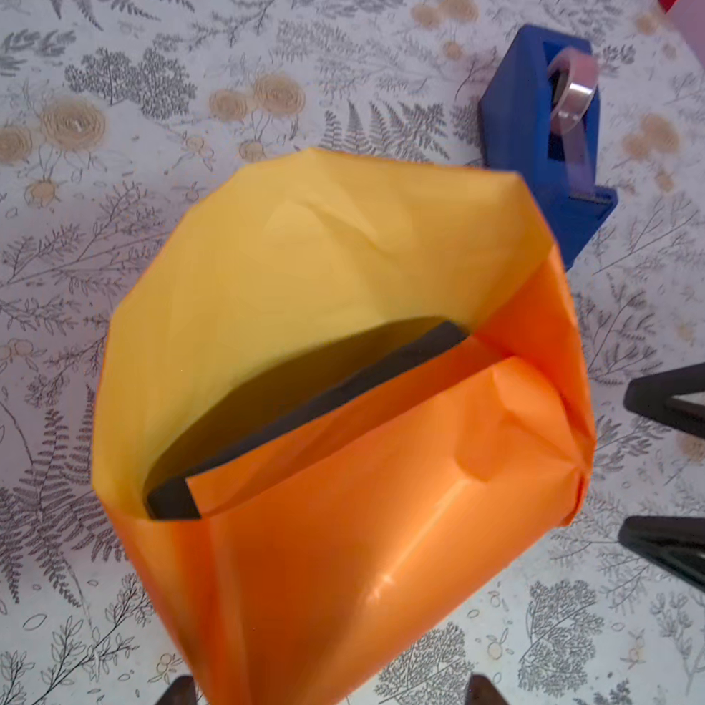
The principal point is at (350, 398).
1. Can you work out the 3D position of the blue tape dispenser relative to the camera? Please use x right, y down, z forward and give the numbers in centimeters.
(13.8, -19.7, 32.3)
